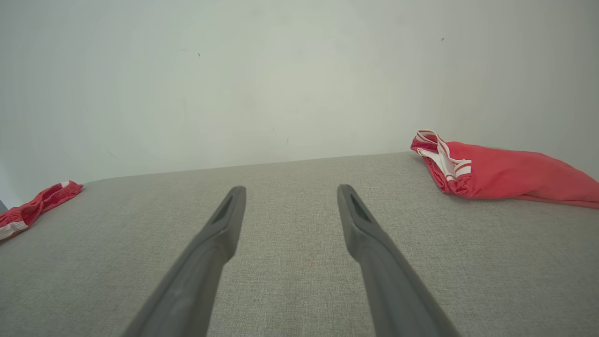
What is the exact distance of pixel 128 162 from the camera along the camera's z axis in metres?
0.73

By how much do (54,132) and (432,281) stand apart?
110.0 cm

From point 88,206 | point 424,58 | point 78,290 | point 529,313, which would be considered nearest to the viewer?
point 529,313

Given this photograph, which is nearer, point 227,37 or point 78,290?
point 78,290

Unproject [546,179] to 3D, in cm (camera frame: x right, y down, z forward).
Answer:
(30.6, -0.6, 26.8)

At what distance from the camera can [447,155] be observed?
336 millimetres

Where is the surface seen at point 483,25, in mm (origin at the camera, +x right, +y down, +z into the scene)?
(401, -348, 476)

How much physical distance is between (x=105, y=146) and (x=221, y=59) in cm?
49.6

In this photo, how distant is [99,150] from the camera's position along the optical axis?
28.64 inches

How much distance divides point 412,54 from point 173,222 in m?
0.60

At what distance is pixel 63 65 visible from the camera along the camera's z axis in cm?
61.7

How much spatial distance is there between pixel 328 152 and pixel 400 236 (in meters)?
0.42

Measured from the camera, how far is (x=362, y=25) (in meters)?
0.50

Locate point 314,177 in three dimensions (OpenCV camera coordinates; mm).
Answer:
(25, -13, 392)

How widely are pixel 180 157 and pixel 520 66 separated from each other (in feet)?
3.03

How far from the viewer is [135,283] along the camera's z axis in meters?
0.24

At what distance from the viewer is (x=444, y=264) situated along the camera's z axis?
213mm

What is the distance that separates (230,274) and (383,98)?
1.745 ft

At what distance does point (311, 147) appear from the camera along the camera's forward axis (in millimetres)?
644

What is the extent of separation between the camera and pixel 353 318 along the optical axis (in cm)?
18.5

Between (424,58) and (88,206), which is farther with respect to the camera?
(424,58)

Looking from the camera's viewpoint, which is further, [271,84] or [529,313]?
[271,84]

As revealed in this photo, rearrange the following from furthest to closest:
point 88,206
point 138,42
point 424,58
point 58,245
point 138,42 → point 424,58 → point 88,206 → point 58,245
